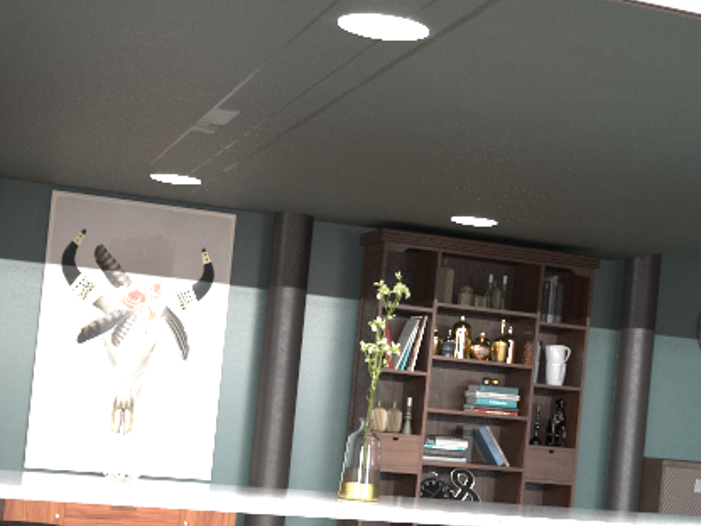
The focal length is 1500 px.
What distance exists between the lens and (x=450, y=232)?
28.7 feet

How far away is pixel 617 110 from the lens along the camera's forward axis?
4.84 metres

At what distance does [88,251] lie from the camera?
850cm

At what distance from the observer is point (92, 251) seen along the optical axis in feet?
27.9

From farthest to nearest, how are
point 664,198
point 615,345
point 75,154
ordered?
point 615,345 → point 75,154 → point 664,198

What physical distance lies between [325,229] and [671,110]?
431cm

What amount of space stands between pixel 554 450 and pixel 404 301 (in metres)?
1.25

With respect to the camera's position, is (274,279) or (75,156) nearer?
(75,156)

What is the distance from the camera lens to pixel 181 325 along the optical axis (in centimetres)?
861

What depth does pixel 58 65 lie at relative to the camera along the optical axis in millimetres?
5167

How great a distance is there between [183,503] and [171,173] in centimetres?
331

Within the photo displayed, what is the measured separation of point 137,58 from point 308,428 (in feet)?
13.8

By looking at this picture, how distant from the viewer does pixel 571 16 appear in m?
3.78

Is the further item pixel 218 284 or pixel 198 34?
pixel 218 284

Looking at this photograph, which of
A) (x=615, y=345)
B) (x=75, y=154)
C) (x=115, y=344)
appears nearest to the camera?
(x=75, y=154)

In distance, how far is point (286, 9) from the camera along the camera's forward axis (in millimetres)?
4064

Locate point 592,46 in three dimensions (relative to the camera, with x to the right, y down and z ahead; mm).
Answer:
(653, -585, 4054)

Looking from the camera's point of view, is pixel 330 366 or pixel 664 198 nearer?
pixel 664 198

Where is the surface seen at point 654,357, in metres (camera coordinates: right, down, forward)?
(1.93, 0.60, 9.39)

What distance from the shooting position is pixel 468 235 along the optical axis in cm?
882

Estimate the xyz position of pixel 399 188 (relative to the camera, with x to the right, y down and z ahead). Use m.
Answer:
(0.24, -0.35, 7.17)

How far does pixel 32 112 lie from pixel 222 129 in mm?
752

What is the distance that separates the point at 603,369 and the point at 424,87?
4.81 m
